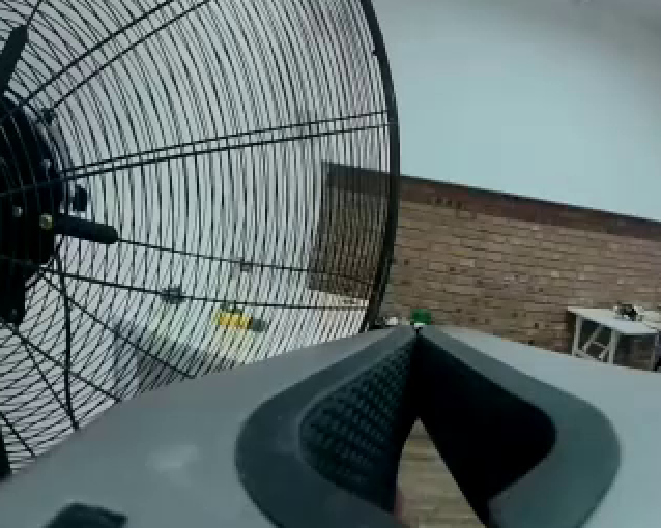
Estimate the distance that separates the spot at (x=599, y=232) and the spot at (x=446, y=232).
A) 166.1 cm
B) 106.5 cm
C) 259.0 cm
B) 106.5 cm

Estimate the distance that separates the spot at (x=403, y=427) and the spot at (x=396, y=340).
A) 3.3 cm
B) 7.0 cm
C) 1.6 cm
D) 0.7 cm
A) 3.3 cm

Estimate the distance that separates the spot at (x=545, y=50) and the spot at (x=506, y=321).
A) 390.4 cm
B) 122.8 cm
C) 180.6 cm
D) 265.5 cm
C) 180.6 cm

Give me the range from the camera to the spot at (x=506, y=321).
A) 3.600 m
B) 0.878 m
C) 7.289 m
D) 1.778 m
D) 1.778 m

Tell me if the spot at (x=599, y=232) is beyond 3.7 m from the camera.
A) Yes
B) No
B) No

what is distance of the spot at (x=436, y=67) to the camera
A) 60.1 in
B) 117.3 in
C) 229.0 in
A) 60.1 in

